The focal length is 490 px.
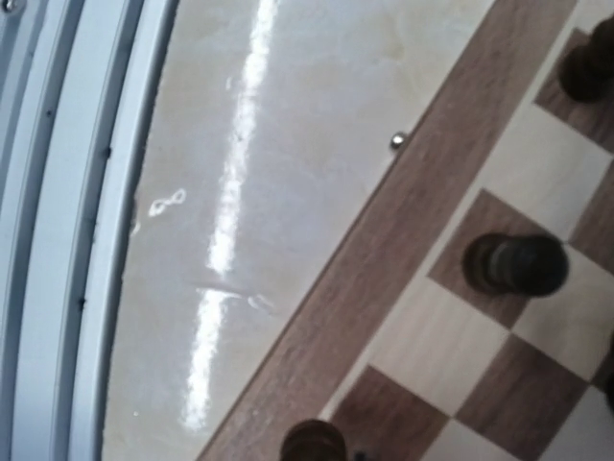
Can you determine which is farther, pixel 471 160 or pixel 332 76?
pixel 332 76

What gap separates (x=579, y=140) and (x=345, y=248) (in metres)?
0.078

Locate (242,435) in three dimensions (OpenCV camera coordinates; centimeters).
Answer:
(-1.9, 6.3, 14.4)

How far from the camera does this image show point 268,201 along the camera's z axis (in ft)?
0.562

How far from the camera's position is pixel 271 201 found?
17.1 cm

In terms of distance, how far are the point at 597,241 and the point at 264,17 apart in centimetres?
13.8

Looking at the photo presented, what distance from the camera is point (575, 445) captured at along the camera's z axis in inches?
5.08

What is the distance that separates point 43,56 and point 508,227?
19.2 cm

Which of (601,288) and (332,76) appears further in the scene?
(332,76)

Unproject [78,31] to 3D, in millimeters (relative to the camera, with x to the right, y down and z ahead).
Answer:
(-94, -83, 185)

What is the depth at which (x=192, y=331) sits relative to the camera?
17.3 centimetres

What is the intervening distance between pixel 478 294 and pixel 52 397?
16.6cm

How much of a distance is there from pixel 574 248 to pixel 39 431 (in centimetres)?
21.0

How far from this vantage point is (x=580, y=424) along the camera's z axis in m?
0.129

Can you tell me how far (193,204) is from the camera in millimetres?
175

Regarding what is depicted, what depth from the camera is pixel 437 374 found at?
0.448ft

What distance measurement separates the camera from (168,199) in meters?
0.177

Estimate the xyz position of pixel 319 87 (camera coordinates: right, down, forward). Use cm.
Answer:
(0.6, -5.1, 17.1)

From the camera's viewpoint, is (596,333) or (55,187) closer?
(596,333)

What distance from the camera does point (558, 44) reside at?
0.136 metres

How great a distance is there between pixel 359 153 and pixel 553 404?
102 millimetres
